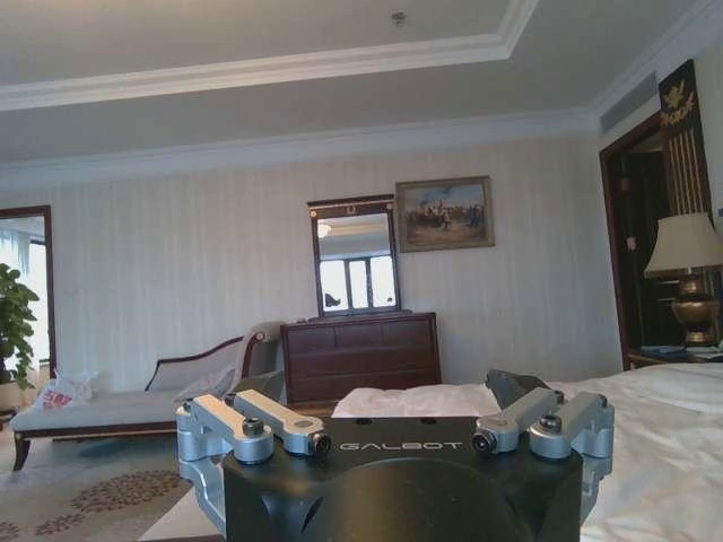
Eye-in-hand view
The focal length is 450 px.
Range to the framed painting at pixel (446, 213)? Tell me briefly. Somewhere near 3.77 meters.
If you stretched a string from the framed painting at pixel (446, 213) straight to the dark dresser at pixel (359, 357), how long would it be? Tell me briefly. Best guess: 1.43 meters.
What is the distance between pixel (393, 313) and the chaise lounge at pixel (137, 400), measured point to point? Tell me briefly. Around 2.02 meters, point to point.
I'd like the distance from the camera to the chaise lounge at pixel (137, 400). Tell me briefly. Maybe 3.28 meters.
